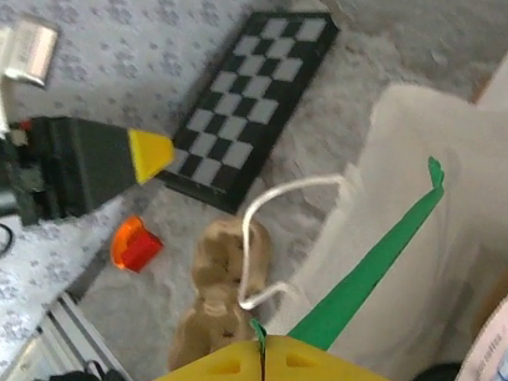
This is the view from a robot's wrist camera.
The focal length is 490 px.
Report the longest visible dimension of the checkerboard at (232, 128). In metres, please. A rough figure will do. It's 0.36 metres long.
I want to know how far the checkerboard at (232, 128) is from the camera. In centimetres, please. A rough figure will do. Its depth is about 76 centimetres.
